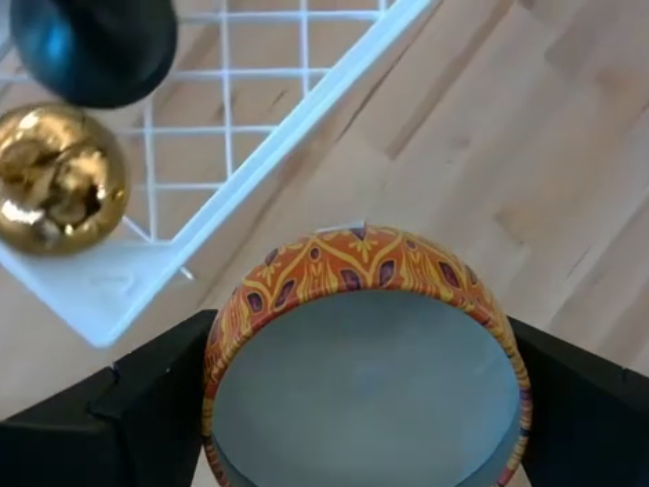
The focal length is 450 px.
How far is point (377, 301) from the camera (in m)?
0.08
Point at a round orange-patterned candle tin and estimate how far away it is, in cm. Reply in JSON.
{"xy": [367, 399], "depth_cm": 8.9}
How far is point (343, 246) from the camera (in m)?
0.08
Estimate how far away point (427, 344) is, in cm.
8.5
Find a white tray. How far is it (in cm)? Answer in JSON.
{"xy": [97, 287], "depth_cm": 19.6}
